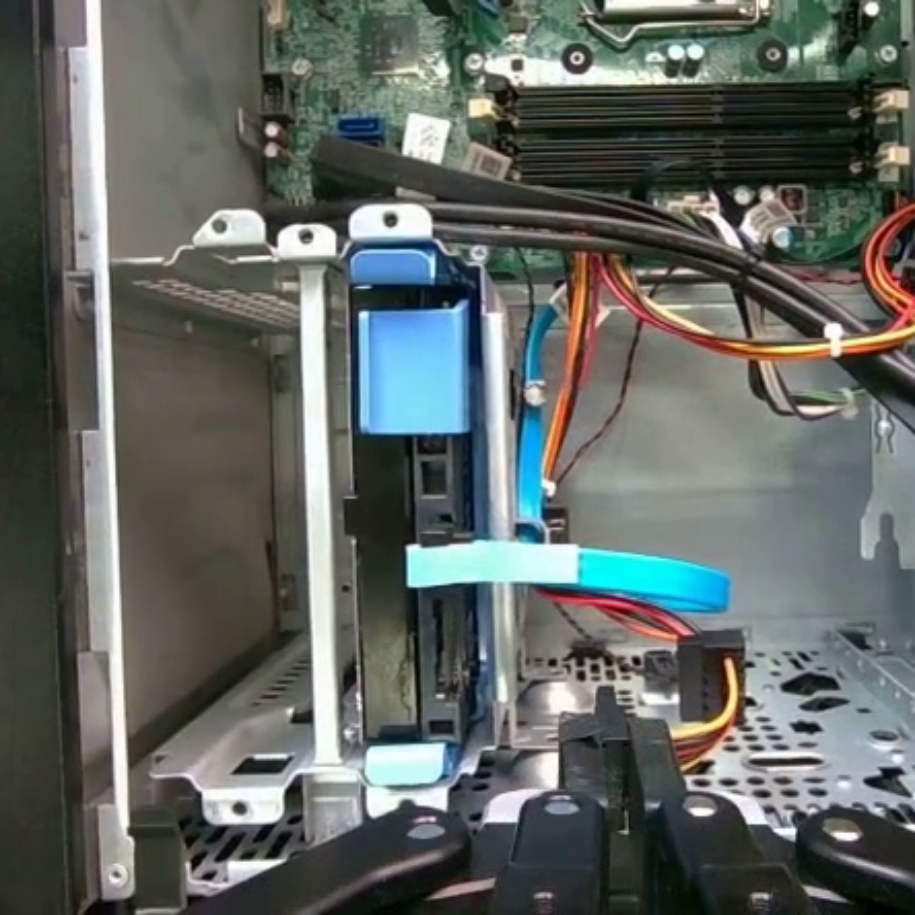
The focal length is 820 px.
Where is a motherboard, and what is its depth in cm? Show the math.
Location: (674, 64)
Opposite edges: (264, 94), (901, 94)
Apparent size = 901 - 264 = 637 px
Physical size ≈ 23.5 cm
Depth = focal length · physical size / apparent size = 820 · 23.5 / 637 = 30.3 cm
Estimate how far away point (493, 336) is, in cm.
18.3
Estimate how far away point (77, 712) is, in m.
0.160
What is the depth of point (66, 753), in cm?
15.9
